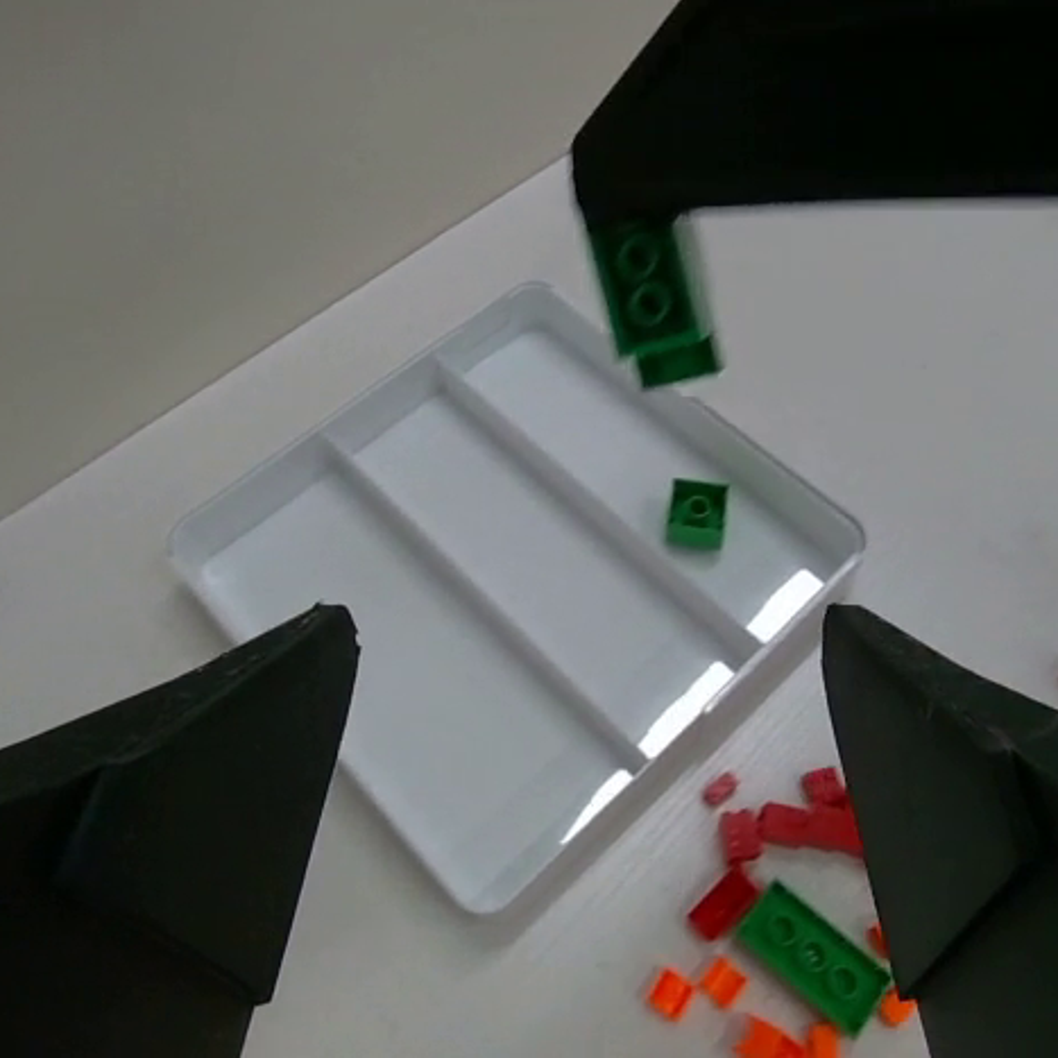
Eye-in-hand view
Prompt: How wide must the gripper open to fit around the small green brick at pixel (696,504) (centimetres)? Just the number.
Response: 3.1

Prompt: what is distance of the small green brick at pixel (696,504) to the camera
[centimetres] Just the number.
Response: 48.7

Prompt: If you measured straight from the white tray at pixel (481,504) to the small green brick at pixel (696,504) with a ruler, what would you get (centimetres)? Just the number.
Response: 12.3

